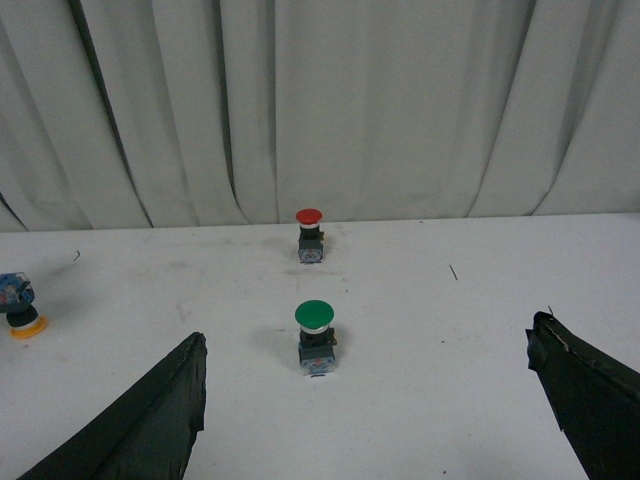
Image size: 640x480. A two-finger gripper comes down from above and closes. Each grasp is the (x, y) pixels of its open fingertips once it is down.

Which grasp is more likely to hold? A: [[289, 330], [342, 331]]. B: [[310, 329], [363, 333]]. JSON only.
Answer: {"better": "A", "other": "finger_hits_object"}

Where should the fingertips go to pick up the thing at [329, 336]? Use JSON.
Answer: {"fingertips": [[285, 336], [345, 333]]}

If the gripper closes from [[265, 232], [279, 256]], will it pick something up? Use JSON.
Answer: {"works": false, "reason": "misses"}

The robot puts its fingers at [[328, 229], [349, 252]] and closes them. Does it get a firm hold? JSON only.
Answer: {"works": false, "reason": "finger_hits_object"}

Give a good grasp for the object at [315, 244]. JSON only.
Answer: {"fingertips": [[289, 234], [331, 232]]}

